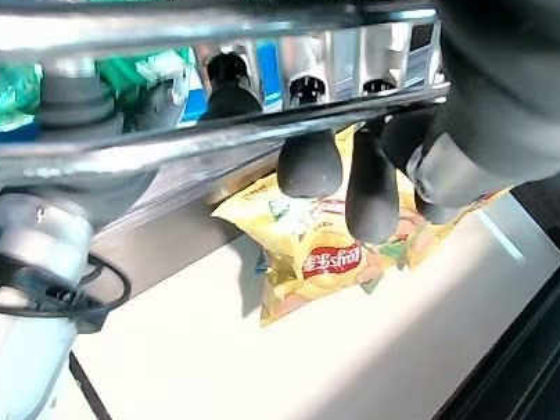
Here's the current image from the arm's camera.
Operator: Hey, which is nearer the camera, the spot at pixel (158, 180) or the spot at pixel (329, 327)?
Robot: spot at pixel (158, 180)
Operator: Kindly provide the distance between the spot at pixel (323, 323) and the spot at pixel (316, 348). (in mm)
Robot: 37
Operator: Which is more close to camera, the spot at pixel (76, 301) or the spot at pixel (355, 287)?
Robot: spot at pixel (76, 301)
Operator: What's the distance from my viewpoint to the spot at pixel (316, 348)? (in mm)
Robot: 604
Operator: Tell me the distance from the viewpoint to the spot at pixel (226, 323). (in mm)
Robot: 584
Operator: Distance between the spot at pixel (76, 301) and the spot at pixel (329, 327) please
(in mm)
Robot: 438
Operator: What is the depth value of the spot at pixel (323, 323)? (in mm)
Robot: 622
